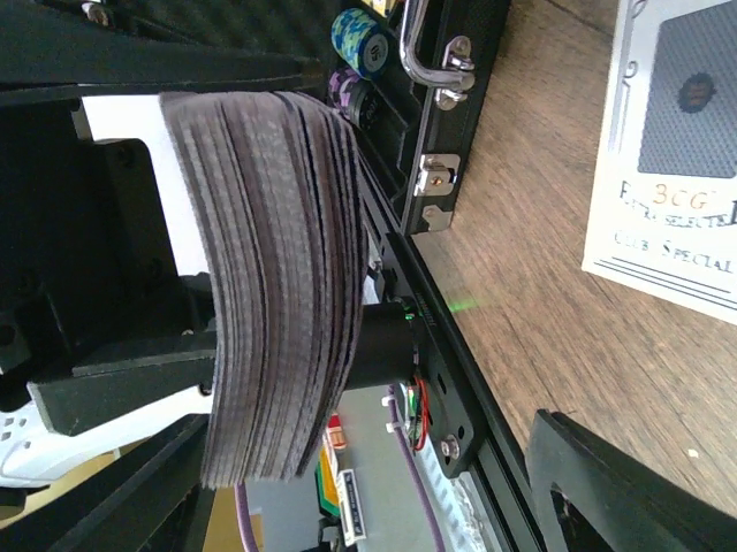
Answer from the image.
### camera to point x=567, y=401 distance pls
That's 19.8 cm.

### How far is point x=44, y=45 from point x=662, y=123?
Estimated: 14.8 cm.

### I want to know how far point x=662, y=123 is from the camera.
I'd estimate 12.2 cm.

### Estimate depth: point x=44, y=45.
Its depth is about 8.4 cm.

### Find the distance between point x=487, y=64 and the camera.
23.0 cm, roughly.

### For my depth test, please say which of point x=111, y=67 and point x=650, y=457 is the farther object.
Point x=650, y=457 is further away.

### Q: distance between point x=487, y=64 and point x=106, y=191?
Estimated: 18.9 cm.

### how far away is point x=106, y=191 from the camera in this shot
It's 13.6 cm away.

